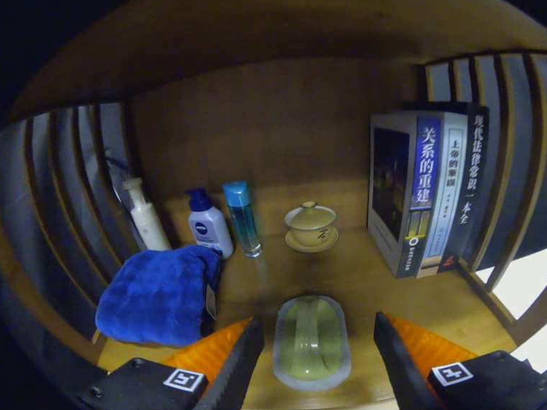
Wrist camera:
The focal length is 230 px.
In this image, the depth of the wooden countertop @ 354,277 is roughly 0.308 meters.
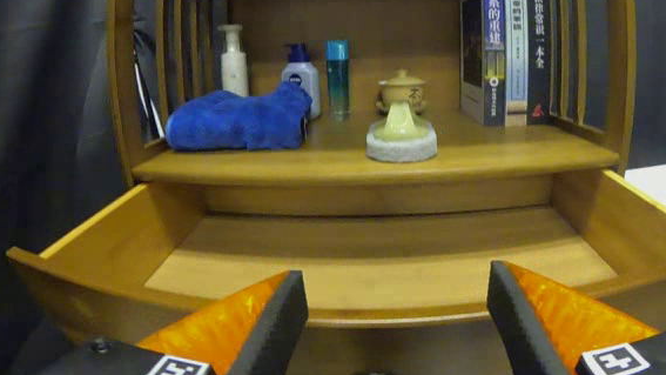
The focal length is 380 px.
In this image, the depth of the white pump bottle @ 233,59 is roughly 0.606 meters.
